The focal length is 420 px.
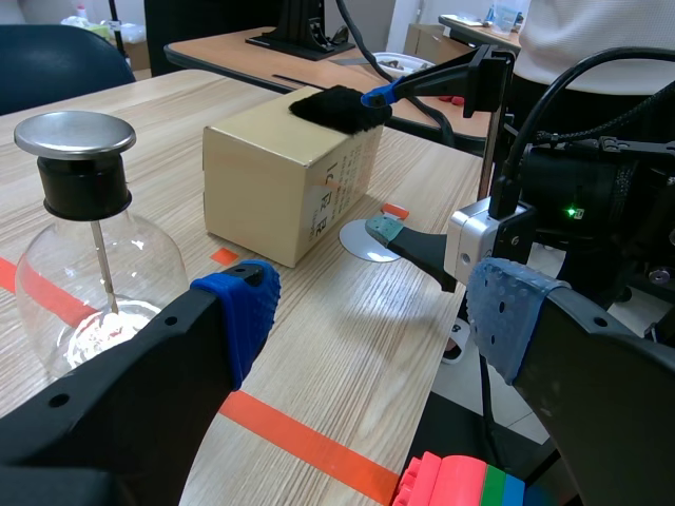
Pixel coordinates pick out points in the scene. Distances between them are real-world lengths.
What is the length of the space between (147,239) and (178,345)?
0.173 metres

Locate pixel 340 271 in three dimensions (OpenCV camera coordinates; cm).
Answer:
(0.0, 0.9, 38.4)

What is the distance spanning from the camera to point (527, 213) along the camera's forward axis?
0.226m

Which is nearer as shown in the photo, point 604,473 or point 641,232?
point 604,473

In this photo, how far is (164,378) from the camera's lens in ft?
0.276

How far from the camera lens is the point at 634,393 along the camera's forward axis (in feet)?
0.247

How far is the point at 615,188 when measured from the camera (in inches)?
9.42

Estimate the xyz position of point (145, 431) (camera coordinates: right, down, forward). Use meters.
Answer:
(-0.038, 0.033, 0.080)

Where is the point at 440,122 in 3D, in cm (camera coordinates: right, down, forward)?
(17.6, -24.4, 72.7)

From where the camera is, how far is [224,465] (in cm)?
23.6

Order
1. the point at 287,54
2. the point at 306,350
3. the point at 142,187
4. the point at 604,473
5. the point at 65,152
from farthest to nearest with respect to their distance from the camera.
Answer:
the point at 287,54 > the point at 142,187 > the point at 306,350 > the point at 65,152 > the point at 604,473

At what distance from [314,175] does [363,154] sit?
10.9cm

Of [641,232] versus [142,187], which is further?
[142,187]

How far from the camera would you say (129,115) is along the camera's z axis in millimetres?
574

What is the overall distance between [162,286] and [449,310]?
0.237 m

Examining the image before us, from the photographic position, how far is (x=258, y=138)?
1.094 feet

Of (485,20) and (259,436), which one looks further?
(485,20)

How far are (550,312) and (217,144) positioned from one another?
30.2cm

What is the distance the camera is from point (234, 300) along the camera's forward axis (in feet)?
0.348

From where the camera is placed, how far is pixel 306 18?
39.50 inches

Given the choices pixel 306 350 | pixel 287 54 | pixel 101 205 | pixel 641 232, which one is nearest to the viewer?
pixel 101 205

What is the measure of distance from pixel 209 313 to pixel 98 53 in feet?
2.397

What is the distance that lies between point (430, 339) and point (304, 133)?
20.4 centimetres
